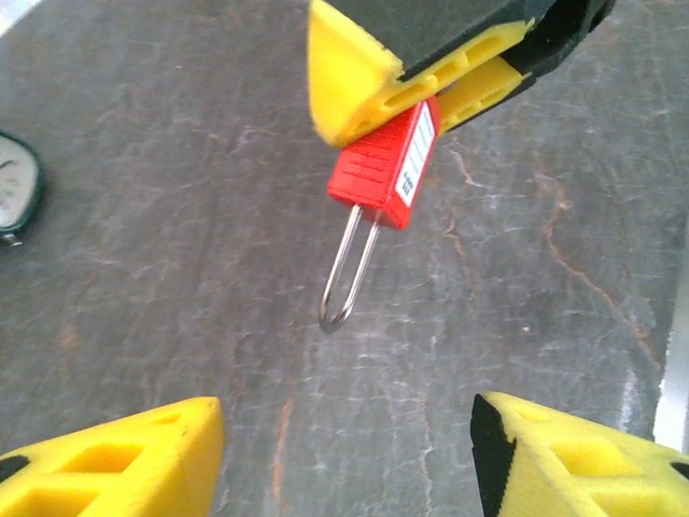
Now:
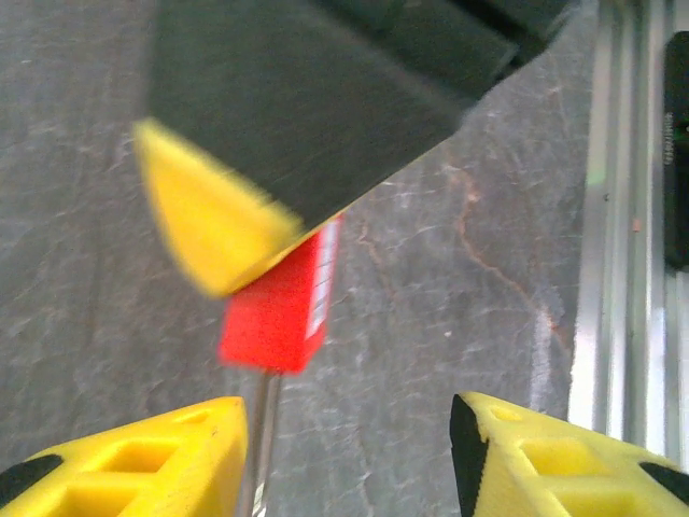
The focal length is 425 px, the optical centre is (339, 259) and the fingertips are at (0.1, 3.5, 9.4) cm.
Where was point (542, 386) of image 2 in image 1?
[624, 394]
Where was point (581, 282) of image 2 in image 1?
[678, 298]
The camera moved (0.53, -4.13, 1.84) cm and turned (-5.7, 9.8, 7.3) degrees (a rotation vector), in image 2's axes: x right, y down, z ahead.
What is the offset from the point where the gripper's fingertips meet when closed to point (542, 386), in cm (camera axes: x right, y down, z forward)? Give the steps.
Match in image 1: (624, 394)
Lens distortion: small
With the camera's turn undone = (624, 394) rotated by (5.7, -9.8, -7.3) degrees = (534, 310)
Disparity in y = 310 - 386 = -76 px
Pixels from centre = 310 - 259 = 51 px
Depth = (focal length · move down - pixels from centre · move ahead) / disparity = (425 · (-4.13) - 51 · 1.84) / (-76) = (-1755.25 - 93.84) / (-76) = -1849.09 / (-76) = 24.3 cm
Right of the camera = (x - centre x) · depth / focal length = (542 - 339) · 24.3 / 425 = 11.6 cm
Down from the camera = (y - centre y) · depth / focal length = (386 - 259) · 24.3 / 425 = 7.3 cm
Offset = (right, down, depth) - fingertips = (11.6, 7.3, 24.3) - (0.1, 3.5, 9.4) = (11.5, 3.8, 14.9) cm
Would closing now pinch that exact spot? no
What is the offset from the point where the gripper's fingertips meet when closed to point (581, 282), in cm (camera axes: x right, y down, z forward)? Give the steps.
Match in image 1: (678, 298)
Lens distortion: small
With the camera's turn undone = (678, 298) rotated by (5.7, -9.8, -7.3) degrees = (572, 219)
Disparity in y = 219 - 282 = -63 px
Pixels from centre = 219 - 259 = -40 px
Depth = (focal length · move down - pixels from centre · move ahead) / disparity = (425 · (-4.13) - (-40) · 1.84) / (-63) = (-1755.25 - (-73.6)) / (-63) = -1681.65 / (-63) = 26.7 cm
Right of the camera ≈ 15.4 cm
Down from the camera ≈ 1.5 cm
Offset = (right, down, depth) - fingertips = (15.4, 1.5, 26.7) - (0.1, 3.5, 9.4) = (15.3, -2.0, 17.3) cm
Would closing now pinch that exact spot? no
